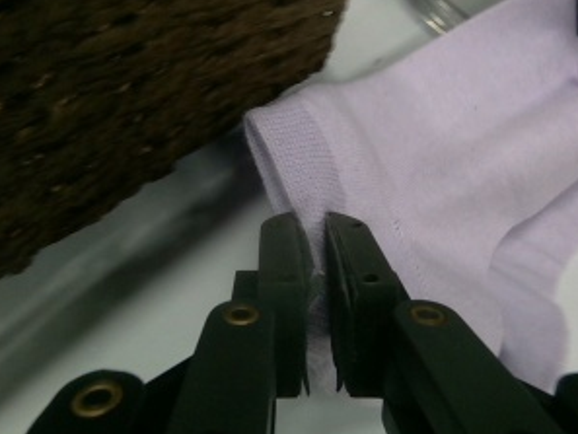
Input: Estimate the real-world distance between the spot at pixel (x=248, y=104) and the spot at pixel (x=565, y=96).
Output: around 11.8 cm
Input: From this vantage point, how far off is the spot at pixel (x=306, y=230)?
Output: around 9.9 cm
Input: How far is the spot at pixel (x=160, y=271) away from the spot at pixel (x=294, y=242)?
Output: around 6.2 cm
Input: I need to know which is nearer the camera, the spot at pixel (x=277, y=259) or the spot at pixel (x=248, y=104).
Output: the spot at pixel (x=277, y=259)
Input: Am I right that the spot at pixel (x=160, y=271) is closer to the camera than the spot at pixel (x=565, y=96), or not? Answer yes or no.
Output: yes
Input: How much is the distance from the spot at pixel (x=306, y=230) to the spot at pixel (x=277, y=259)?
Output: around 1.7 cm
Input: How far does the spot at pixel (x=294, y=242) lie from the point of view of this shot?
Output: around 9.0 cm
